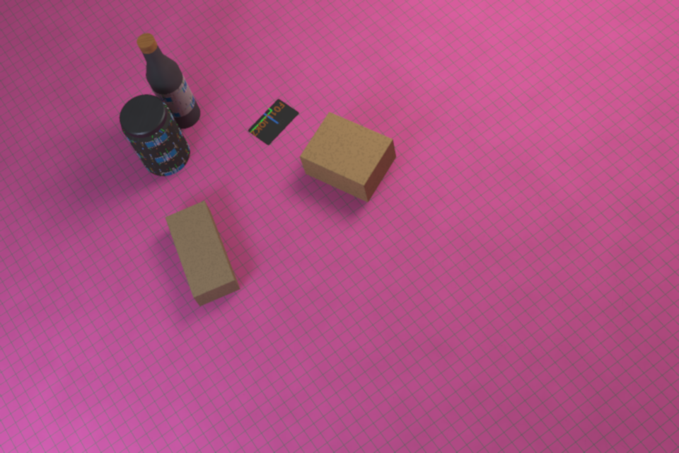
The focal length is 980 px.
> How far away from the viewer does the bottle at x=168, y=83 sit in meters?
1.70 m
> please estimate depth for the spot at x=199, y=284
Answer in meters.
1.63 m
> Guess how far the spot at x=474, y=273 is from the lens. Answer in meters.
1.61 m
> How far into the scene is the box at x=348, y=156, counting from the camera in meters?
1.67 m
> Estimate how far from the lens the spot at x=373, y=167 is. Answer in meters.
1.65 m
> How far back from the lens is the jar at x=154, y=134 in meters?
1.66 m
> What distance is the spot at x=143, y=328 from the camera at in meters?
1.66 m
> Give me the direct distance from the spot at x=474, y=273 to the jar at x=154, y=134. Answer in meters.
0.58 m
